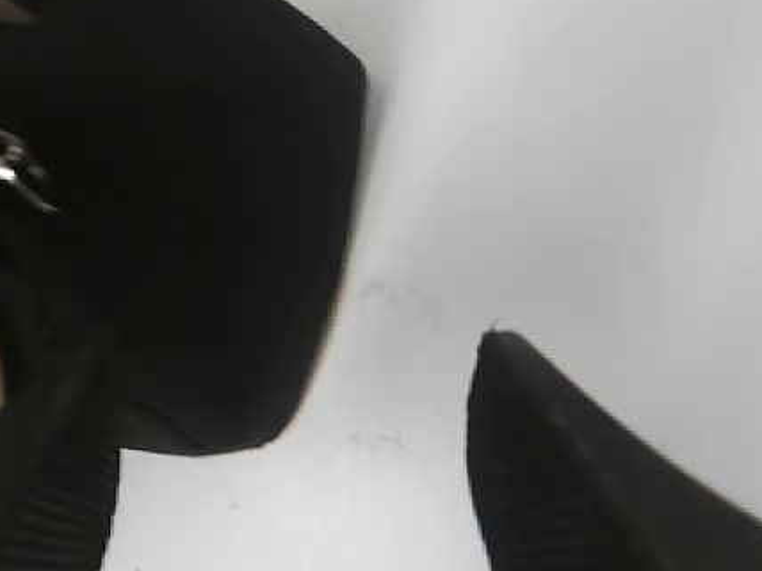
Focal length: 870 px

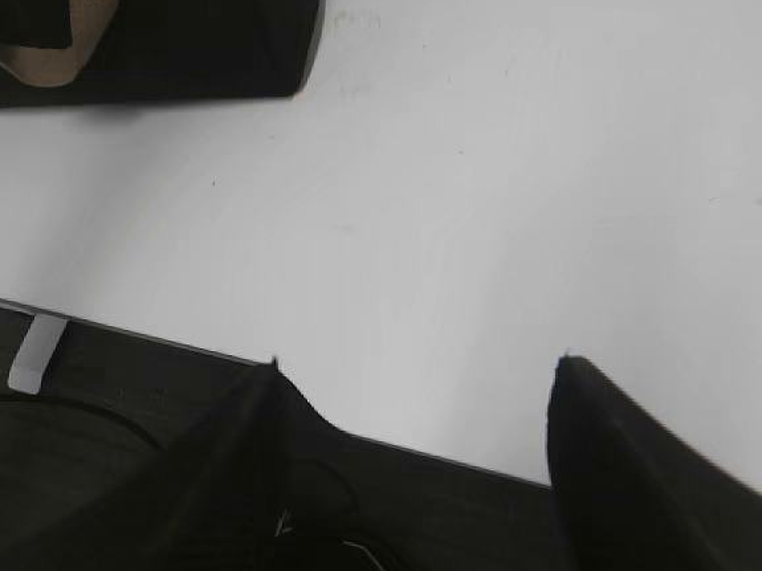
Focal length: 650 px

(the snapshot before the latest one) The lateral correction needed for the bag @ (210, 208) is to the left.
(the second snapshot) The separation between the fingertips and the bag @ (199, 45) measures 324 mm.
